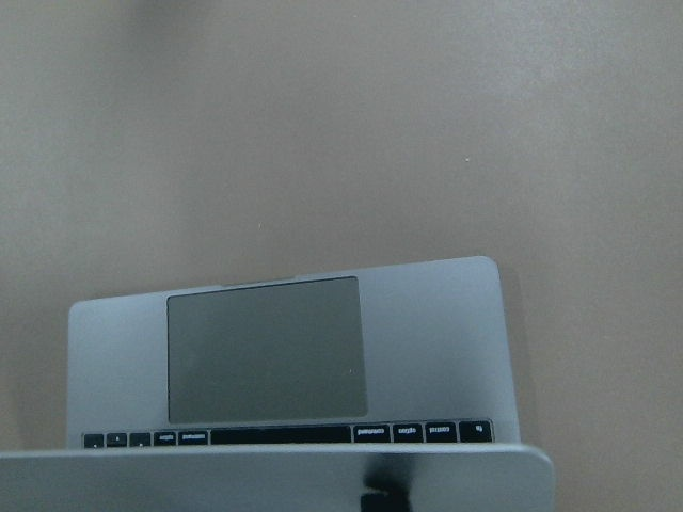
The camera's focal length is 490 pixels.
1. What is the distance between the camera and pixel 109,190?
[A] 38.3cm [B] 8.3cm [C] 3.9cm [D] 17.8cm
A
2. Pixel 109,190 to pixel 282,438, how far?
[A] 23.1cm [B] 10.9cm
A
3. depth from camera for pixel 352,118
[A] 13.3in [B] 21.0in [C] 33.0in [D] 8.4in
A
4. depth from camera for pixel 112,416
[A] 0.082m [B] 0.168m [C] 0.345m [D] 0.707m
C
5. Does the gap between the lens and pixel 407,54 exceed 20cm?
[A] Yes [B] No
A
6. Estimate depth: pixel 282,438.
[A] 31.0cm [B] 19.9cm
A
